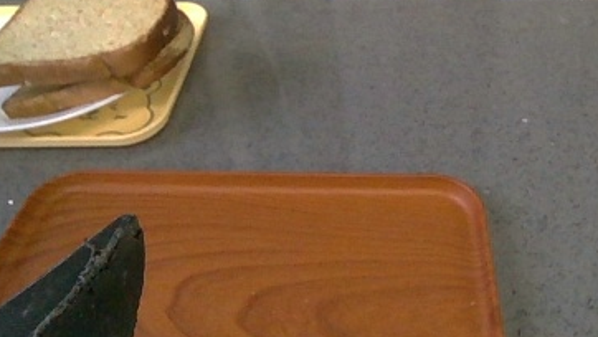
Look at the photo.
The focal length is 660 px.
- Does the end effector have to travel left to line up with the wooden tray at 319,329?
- Yes.
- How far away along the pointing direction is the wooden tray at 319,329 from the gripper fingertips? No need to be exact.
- 7 inches.
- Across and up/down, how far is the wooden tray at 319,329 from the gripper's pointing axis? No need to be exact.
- Left: 1 inch; down: 9 inches.
